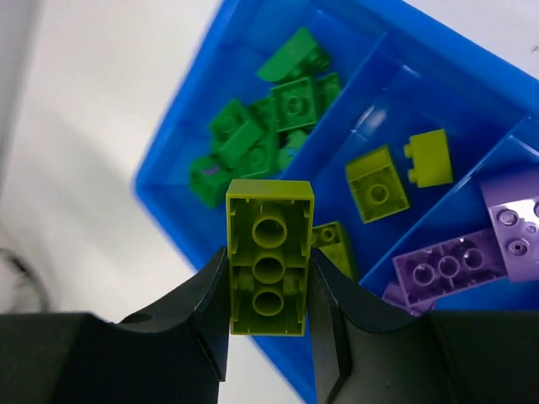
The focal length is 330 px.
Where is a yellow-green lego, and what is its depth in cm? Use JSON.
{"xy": [427, 149], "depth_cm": 19.6}
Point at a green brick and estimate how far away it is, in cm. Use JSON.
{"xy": [268, 210], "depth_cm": 12.2}
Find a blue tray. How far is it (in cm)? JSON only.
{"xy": [416, 77], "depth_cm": 22.4}
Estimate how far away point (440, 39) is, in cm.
14.7
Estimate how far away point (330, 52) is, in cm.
25.2
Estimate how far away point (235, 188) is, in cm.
12.2
